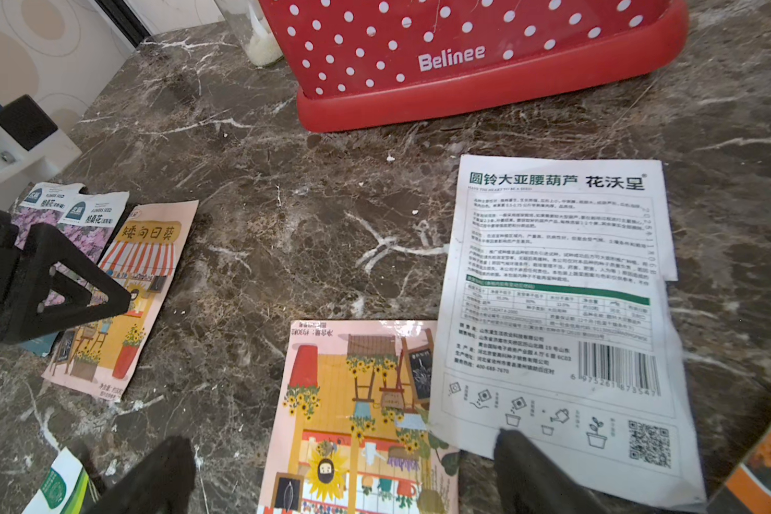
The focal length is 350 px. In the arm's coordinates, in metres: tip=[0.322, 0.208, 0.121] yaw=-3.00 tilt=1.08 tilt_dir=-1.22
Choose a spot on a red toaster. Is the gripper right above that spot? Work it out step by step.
Red toaster: at (422, 28)
Where the gripper would land: (417, 473)
Offset right in the image ≈ 0.041 m
Offset up in the image ≈ 0.225 m
Image right, in the arm's axes = (cos(yaw), sin(yaw)) = (cos(-3.00), sin(-3.00)) = (-0.990, -0.141)
Image up, in the arm's axes = (-sin(yaw), cos(yaw)) = (0.141, -0.990)
Move = offset right × image right + offset up × image up = 0.041 × (-0.990, -0.141) + 0.225 × (0.141, -0.990) = (-0.009, -0.229) m
Goal = tip + move = (0.322, 0.208) + (-0.009, -0.229) = (0.313, -0.021) m
Length of the move = √((-0.009)² + (-0.229)²) = 0.229 m
Lined up (within 0.02 m)? 0.229 ≥ 0.02, so no
